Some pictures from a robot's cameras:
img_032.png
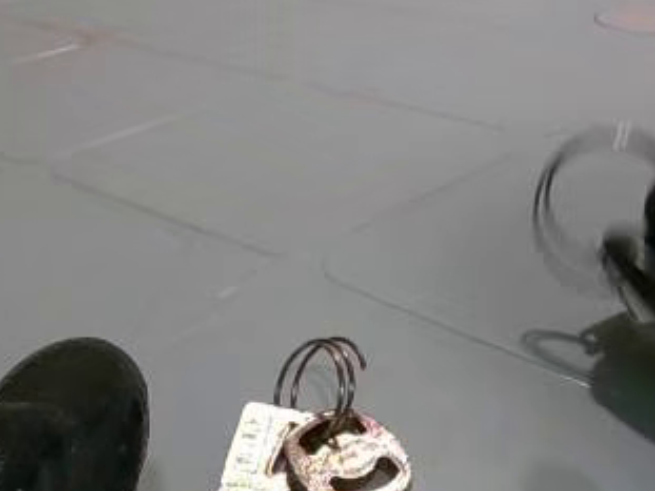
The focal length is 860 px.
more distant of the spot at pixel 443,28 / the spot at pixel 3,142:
The spot at pixel 443,28.
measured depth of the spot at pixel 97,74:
363 mm.
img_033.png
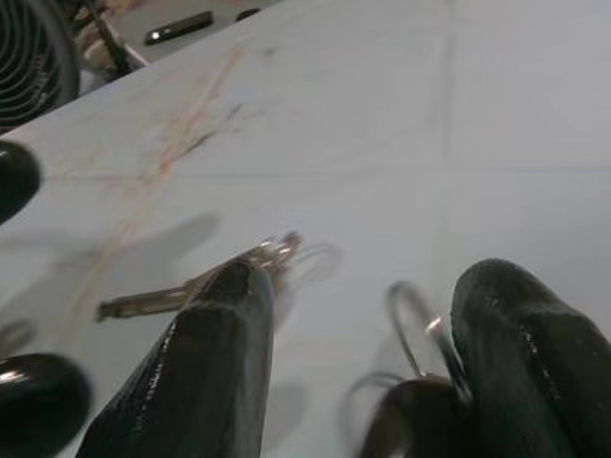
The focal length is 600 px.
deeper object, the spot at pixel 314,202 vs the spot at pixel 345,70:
The spot at pixel 345,70.
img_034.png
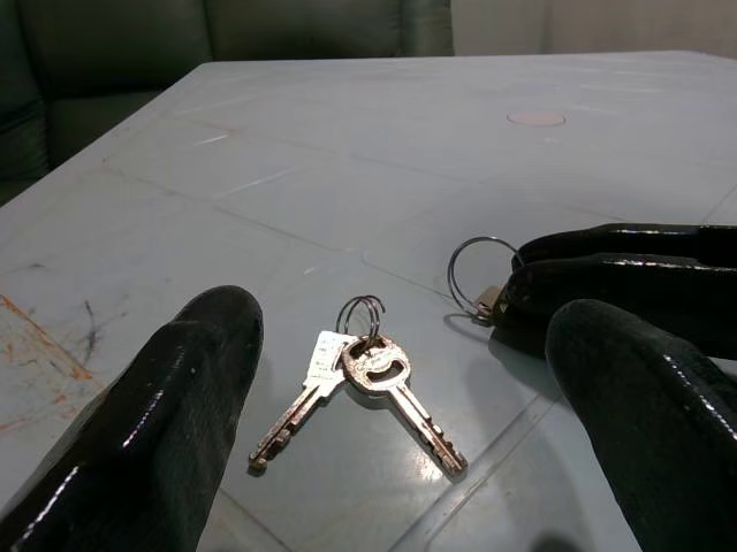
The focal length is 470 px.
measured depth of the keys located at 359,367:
149 mm.
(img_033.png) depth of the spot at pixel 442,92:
225 mm.
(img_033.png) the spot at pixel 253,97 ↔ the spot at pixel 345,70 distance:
43 mm.
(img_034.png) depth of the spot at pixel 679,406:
63 mm.
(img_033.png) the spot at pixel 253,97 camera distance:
273 mm.
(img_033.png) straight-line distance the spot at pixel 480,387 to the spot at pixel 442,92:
156 mm.
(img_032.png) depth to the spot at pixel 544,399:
162 mm.
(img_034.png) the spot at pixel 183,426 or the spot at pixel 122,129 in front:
The spot at pixel 183,426.
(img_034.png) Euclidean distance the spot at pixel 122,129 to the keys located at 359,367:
399 mm.
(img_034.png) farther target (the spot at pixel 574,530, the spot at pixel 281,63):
The spot at pixel 281,63.
